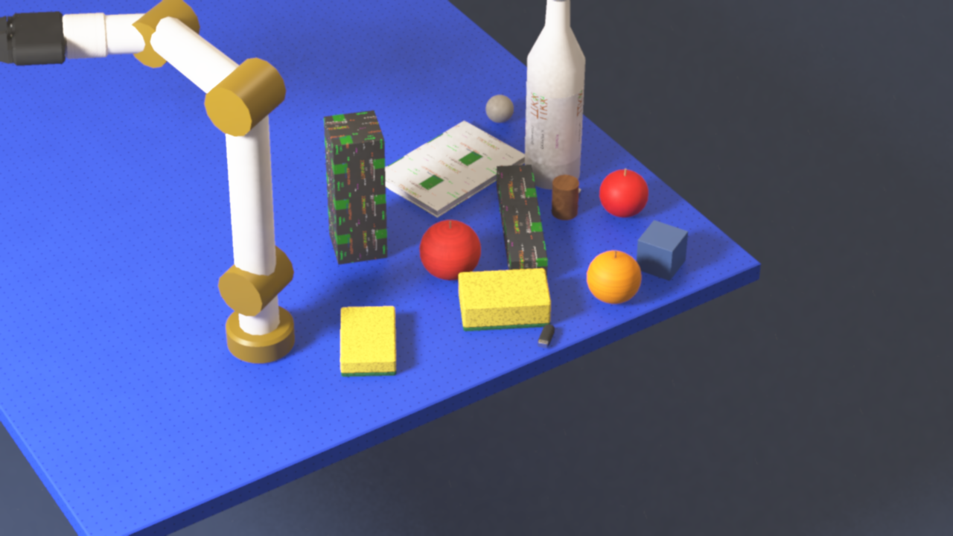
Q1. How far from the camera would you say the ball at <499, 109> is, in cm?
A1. About 294 centimeters.

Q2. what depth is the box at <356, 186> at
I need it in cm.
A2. About 264 centimeters.

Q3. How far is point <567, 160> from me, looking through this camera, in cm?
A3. About 282 centimeters.

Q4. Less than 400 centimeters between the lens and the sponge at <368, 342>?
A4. Yes.

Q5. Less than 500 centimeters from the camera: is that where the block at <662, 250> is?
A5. Yes.

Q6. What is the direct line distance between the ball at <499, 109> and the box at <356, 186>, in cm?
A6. About 37 centimeters.

